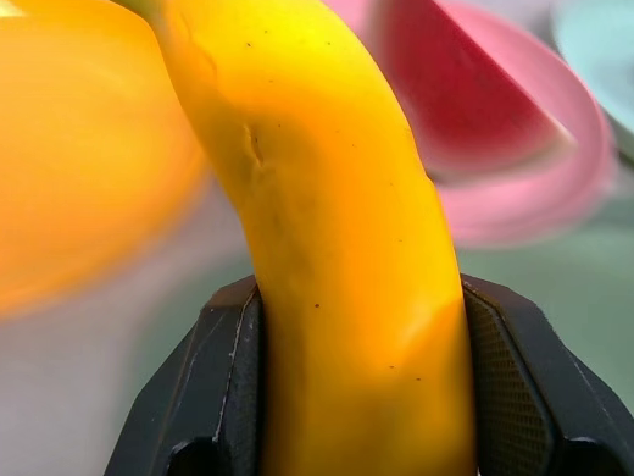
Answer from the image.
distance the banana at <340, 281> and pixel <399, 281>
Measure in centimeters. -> 0.9
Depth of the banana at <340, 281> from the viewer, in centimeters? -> 7.7
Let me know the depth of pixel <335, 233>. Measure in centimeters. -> 7.9
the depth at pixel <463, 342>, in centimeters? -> 8.1
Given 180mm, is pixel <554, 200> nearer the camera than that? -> No.
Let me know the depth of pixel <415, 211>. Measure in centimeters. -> 8.4
